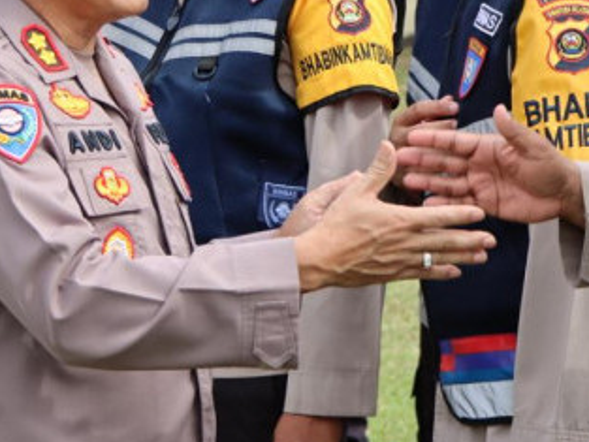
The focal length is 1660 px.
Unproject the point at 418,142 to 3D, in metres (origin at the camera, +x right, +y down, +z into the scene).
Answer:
(0.22, -0.14, 2.89)

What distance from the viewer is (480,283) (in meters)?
3.40

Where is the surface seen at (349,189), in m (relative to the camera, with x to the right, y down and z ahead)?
(0.09, -0.05, 2.76)

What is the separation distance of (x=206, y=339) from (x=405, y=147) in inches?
24.5

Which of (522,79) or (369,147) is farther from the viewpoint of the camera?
(369,147)

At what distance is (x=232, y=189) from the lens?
12.6ft

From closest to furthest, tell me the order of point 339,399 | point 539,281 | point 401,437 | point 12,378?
point 12,378, point 539,281, point 339,399, point 401,437

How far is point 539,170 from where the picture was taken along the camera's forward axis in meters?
2.79

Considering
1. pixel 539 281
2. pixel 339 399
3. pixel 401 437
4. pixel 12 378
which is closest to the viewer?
pixel 12 378

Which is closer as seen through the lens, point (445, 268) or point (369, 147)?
point (445, 268)

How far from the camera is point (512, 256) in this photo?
11.0ft

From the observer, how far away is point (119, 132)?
290 centimetres

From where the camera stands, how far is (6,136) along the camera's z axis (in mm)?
2640

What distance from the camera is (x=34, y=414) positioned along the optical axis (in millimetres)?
2715

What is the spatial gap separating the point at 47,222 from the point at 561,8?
1147mm

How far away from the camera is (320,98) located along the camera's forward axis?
3776 mm

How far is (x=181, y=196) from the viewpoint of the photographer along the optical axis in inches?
120

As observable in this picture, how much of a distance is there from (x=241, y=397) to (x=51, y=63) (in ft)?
4.27

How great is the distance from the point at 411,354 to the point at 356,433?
3509mm

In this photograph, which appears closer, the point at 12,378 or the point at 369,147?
the point at 12,378

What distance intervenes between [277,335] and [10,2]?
2.46 feet

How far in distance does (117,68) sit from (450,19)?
107cm

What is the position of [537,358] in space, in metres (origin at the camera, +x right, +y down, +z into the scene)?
(0.47, 0.26, 3.20)
